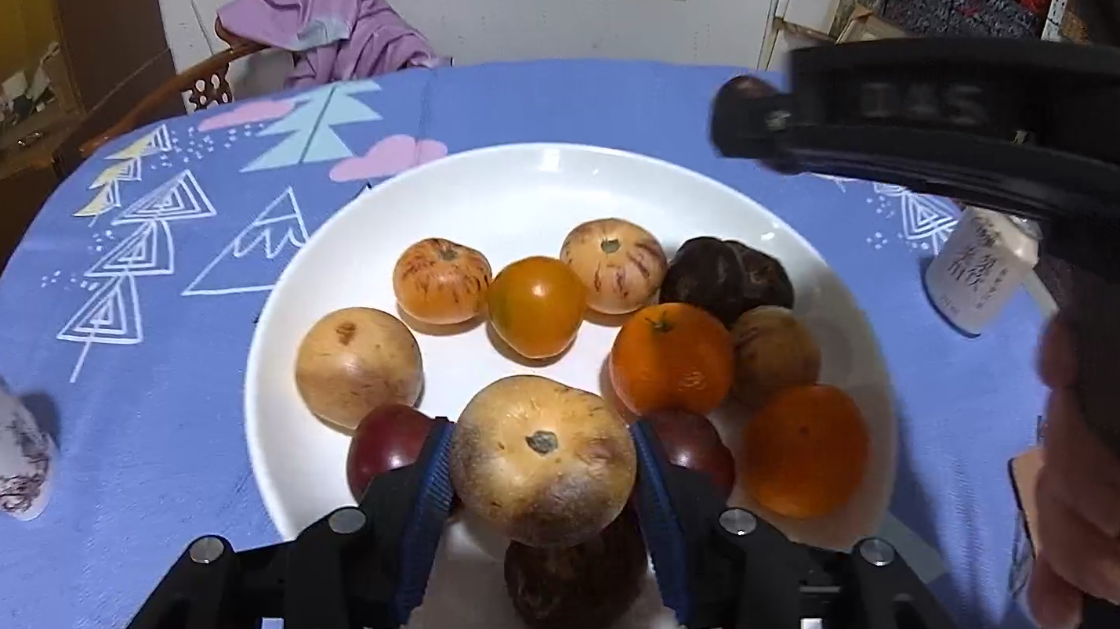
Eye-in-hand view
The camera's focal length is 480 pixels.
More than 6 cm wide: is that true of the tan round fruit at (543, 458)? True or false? false
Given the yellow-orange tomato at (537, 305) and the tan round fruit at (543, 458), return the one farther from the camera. the yellow-orange tomato
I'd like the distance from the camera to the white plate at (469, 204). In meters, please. 0.239 m
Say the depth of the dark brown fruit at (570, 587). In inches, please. 4.4 in
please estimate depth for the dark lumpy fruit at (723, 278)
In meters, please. 0.182 m
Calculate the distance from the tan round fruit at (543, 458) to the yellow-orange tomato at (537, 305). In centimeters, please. 8.2 cm
